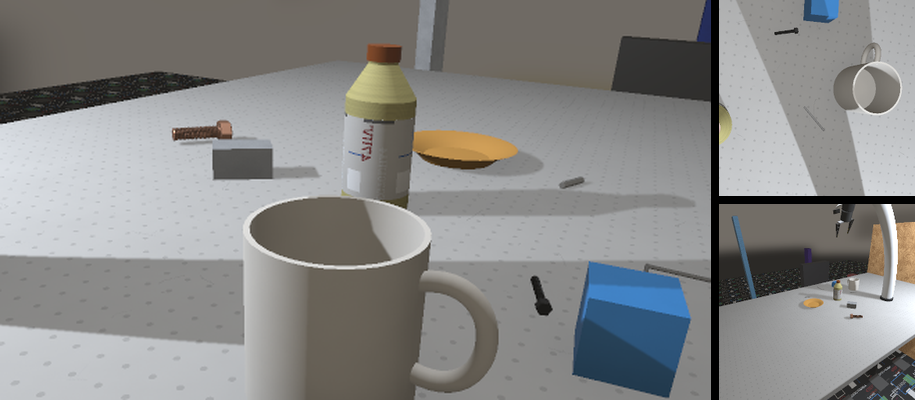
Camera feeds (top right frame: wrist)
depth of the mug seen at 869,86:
61.7 centimeters
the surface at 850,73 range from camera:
54.4 centimeters
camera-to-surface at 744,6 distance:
54.6 centimeters
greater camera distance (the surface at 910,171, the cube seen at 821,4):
the surface at 910,171
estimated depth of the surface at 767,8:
55.9 centimeters
